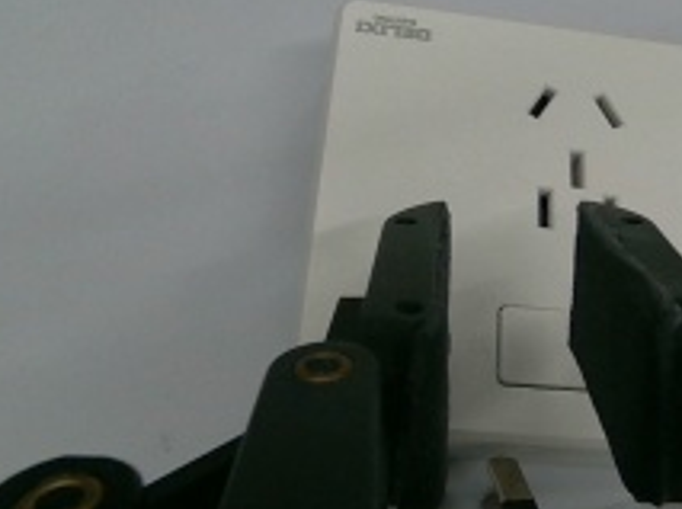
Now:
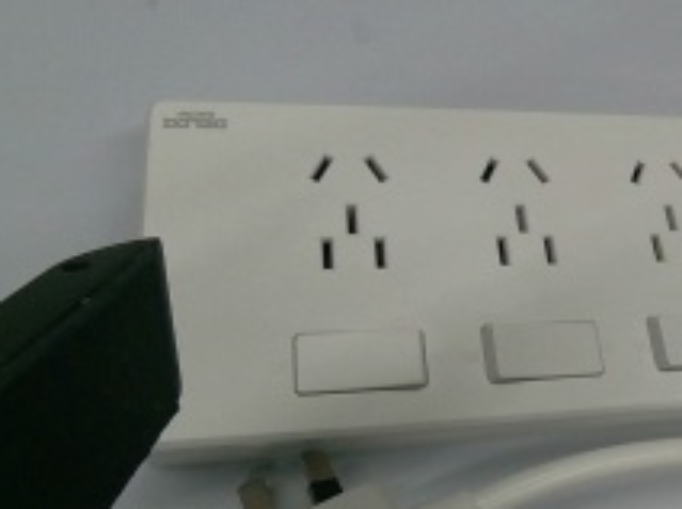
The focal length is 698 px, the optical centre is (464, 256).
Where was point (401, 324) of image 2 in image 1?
hidden
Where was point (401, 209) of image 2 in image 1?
[638, 165]
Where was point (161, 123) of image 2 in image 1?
[354, 26]
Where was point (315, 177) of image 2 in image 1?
[534, 113]
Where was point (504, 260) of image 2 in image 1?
out of view
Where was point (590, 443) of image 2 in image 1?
out of view
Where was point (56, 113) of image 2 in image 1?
[224, 13]
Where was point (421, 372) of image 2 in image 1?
hidden
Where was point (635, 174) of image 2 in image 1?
out of view
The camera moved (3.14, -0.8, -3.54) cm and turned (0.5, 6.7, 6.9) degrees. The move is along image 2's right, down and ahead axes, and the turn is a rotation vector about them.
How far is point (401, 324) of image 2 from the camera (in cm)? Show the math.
Match in image 1: hidden, so can't triangulate
Depth ~ 16.3 cm
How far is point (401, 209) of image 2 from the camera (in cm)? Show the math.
Match in image 1: (638, 165)
Lens distortion: small
Corrected for the turn = (638, 165) rotated by (-0.5, -6.7, -6.9) degrees = (542, 158)
Shift in x = 542 - 401 = 141 px
Pixels from centre = 542 - 464 = 78 px
Depth = (focal length * move right - pixels from centre * move ahead) / shift = (698 * 3.14 - 78 * (-3.54)) / 141 = (2191.72 - (-276.12)) / 141 = 2467.84 / 141 = 17.5 cm
